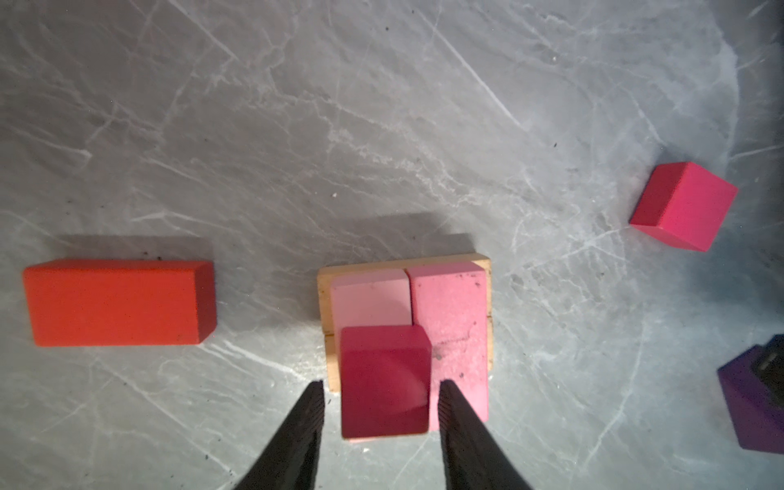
In the gripper's frame, what is the left/right and up/down move toward the placed magenta cube seen at <385, 354>? (Unit: meters)
The offset is 0.002 m right and 0.018 m up.
Is the red wooden brick seen at <94, 301> leftward or rightward of the gripper?
Going by the photo, left.
by how far is the red wooden brick seen at <94, 301> above or below the gripper axis in the wrist cam image
(Unit: meters)
You need 0.021 m up.
Robot self-check: advance 0.05 m in gripper direction; still short of the red wooden brick seen at <94, 301>?
no
